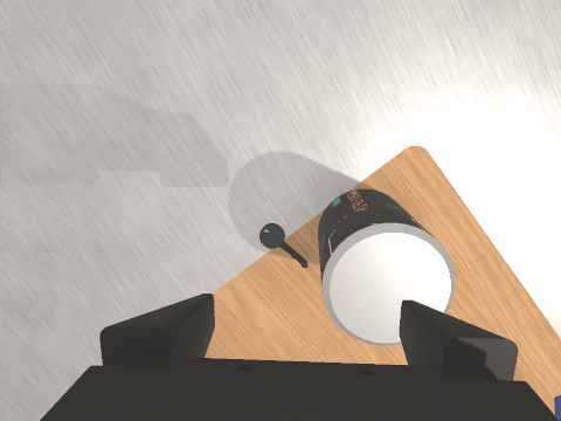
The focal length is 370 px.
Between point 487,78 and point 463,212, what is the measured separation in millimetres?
104

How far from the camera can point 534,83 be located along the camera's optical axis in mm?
269

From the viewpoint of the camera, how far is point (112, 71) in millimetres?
292

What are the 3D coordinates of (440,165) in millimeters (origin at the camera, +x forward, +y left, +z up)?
(289, -128, 36)

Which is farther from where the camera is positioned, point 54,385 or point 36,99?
point 54,385

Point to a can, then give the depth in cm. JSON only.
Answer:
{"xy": [379, 266], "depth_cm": 19.7}

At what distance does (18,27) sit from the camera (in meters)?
0.29

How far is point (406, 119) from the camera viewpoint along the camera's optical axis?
0.928 feet

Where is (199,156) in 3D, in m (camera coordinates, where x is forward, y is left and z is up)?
(0.302, 0.065, 0.044)

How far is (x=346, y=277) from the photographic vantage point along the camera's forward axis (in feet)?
0.66

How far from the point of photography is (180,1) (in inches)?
10.87

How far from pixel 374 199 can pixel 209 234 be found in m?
0.14

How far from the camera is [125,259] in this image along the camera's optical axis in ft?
1.08

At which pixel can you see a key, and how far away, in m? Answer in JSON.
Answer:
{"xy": [278, 241], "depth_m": 0.310}

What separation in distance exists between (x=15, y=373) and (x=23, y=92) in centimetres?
25.9

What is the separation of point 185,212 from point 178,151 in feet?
0.17

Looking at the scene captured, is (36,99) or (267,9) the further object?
(36,99)

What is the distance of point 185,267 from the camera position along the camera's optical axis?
0.33m

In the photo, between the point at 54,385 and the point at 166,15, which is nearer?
the point at 166,15
